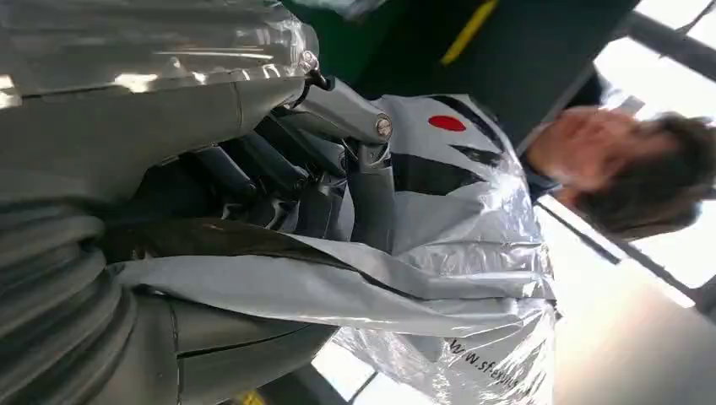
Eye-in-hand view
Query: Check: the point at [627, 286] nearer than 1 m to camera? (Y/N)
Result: N
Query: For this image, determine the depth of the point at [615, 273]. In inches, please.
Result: 74.5
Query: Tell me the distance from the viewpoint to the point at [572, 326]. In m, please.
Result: 1.970
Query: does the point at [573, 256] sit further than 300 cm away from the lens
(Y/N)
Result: N
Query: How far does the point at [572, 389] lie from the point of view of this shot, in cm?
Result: 194.3
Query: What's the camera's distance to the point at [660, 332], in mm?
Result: 1807
